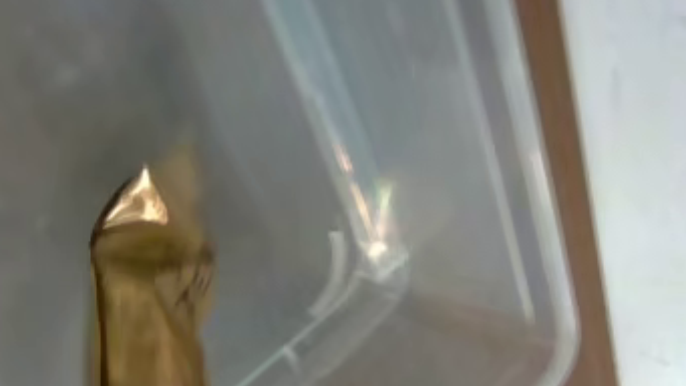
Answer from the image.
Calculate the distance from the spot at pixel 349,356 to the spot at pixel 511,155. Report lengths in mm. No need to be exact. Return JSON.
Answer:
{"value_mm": 150}
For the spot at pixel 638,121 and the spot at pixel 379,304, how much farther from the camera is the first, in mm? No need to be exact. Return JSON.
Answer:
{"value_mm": 66}
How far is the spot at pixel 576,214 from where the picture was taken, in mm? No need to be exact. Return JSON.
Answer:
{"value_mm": 420}
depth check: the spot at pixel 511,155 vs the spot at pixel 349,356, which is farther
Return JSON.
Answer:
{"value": "spot at pixel 511,155"}
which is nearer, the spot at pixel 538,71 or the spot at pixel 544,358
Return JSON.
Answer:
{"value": "spot at pixel 544,358"}
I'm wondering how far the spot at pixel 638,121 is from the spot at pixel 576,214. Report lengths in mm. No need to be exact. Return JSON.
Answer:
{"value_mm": 69}
